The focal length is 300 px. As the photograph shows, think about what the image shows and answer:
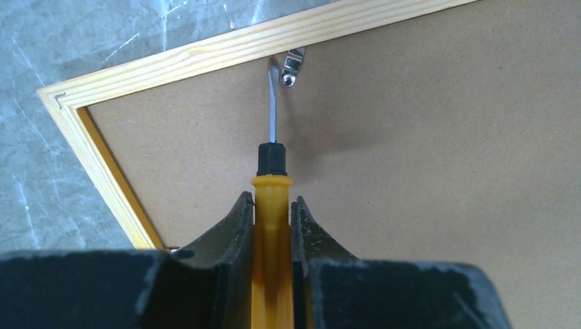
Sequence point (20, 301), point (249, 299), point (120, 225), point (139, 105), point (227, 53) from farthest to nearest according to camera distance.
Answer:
1. point (120, 225)
2. point (139, 105)
3. point (227, 53)
4. point (249, 299)
5. point (20, 301)

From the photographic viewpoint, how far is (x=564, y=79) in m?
0.15

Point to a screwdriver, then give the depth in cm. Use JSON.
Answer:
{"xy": [273, 109], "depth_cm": 15.5}

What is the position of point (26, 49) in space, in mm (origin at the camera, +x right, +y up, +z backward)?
(-145, 65, -162)

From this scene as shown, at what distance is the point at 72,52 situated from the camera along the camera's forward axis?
162 millimetres

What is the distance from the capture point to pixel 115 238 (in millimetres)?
220

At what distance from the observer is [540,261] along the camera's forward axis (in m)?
0.21

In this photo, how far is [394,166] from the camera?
6.98 inches

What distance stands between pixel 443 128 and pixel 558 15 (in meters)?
0.07

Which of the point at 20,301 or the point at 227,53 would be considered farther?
the point at 227,53

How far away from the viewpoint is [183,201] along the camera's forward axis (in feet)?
0.63

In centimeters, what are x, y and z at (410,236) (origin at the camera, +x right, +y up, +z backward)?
(8.2, -4.8, -20.0)

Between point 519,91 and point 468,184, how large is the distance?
0.06 meters

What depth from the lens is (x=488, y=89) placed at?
15.6 cm

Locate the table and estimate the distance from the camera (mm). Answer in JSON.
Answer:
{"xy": [42, 171], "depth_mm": 196}

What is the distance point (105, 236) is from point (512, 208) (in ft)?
0.93

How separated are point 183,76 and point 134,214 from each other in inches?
3.83

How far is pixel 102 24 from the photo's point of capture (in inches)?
6.10

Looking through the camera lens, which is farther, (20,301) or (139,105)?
(139,105)

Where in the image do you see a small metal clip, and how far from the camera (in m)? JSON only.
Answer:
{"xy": [292, 66], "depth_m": 0.153}
